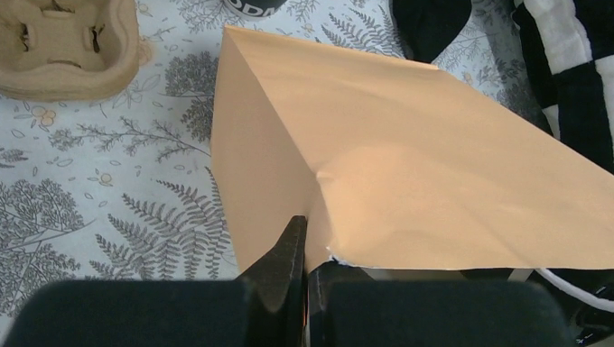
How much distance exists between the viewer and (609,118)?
1.378ft

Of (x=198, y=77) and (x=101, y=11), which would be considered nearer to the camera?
(x=101, y=11)

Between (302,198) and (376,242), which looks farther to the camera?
(302,198)

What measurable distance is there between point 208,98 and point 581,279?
31.4 cm

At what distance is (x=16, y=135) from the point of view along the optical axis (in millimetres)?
301

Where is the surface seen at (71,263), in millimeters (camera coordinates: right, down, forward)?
(-183, 70, 303)

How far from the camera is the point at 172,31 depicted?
0.36m

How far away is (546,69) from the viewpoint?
1.593 feet

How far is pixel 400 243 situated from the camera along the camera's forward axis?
0.382 ft

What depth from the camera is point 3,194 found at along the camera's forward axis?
0.29m

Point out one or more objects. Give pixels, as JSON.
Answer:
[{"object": "brown paper bag", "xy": [417, 175]}]

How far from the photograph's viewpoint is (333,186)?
133mm

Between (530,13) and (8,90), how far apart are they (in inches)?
22.10

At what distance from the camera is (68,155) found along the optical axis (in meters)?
0.31

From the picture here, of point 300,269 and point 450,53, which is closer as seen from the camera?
point 300,269

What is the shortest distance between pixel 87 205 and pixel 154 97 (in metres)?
0.11

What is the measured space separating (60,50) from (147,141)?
93 millimetres

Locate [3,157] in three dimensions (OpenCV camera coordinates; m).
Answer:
(-0.231, -0.012, 0.296)
